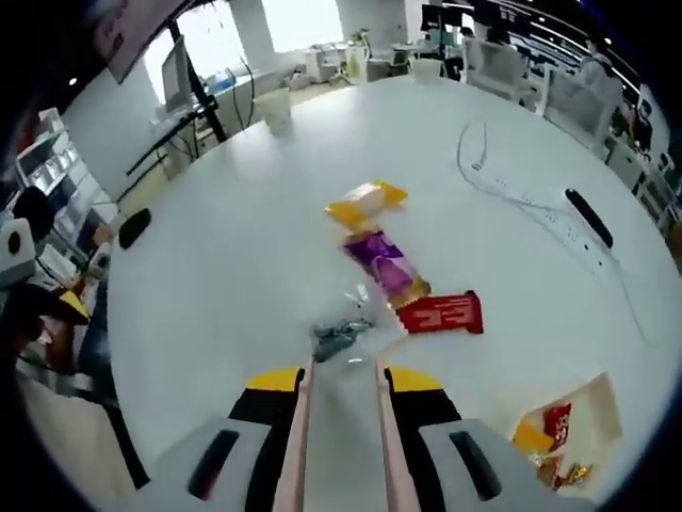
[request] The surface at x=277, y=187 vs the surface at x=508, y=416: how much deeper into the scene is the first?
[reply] In this image, the surface at x=277, y=187 is behind the surface at x=508, y=416 by roughly 17.6 cm.
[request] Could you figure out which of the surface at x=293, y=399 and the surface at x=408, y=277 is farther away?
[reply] In this photo, of the surface at x=293, y=399 and the surface at x=408, y=277, the more distant one is the surface at x=408, y=277.
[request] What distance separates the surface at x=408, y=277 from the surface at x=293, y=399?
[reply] The distance of the surface at x=408, y=277 from the surface at x=293, y=399 is about 12.5 cm.
